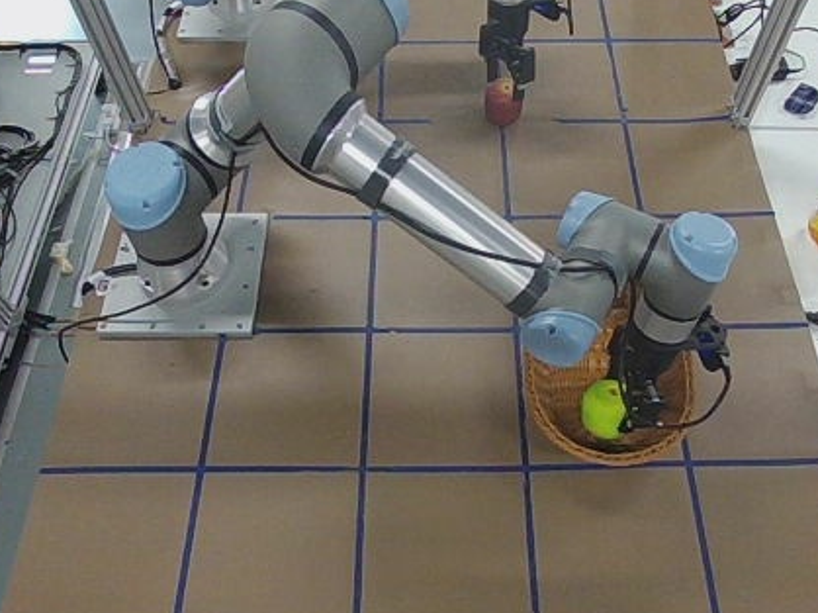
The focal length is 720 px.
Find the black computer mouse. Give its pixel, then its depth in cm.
(805, 98), 153.3 cm
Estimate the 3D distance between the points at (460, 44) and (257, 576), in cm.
115.6
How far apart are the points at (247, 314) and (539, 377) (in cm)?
48.8
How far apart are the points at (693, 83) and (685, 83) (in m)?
0.01
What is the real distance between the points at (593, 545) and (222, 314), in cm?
68.6
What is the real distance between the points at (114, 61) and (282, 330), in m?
0.57
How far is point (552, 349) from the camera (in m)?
0.78
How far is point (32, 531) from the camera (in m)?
1.02
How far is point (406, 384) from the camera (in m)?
1.13
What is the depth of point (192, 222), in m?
1.09
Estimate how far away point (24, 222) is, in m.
2.16
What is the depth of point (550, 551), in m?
1.00
